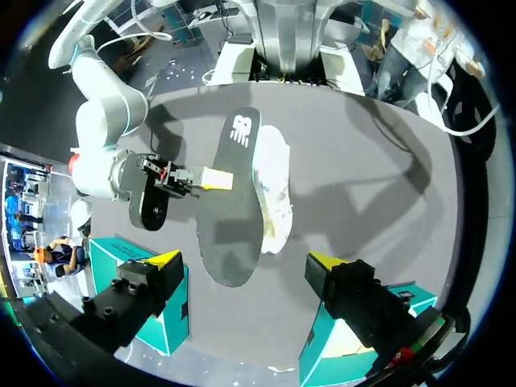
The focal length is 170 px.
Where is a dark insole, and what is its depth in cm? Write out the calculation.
Location: (230, 223)
Edges: (200, 197), (256, 196)
Size in pixels = sqrt((256 - 200)**2 + (197 - 196)**2) = 56 px
Physical size ~ 7.5 cm
Distance from the camera = focal length * physical size / size in pixels = 170 * 7.5 / 56 = 22.8 cm
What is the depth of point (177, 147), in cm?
50.4
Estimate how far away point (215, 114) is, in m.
0.495
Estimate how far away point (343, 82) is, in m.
0.657
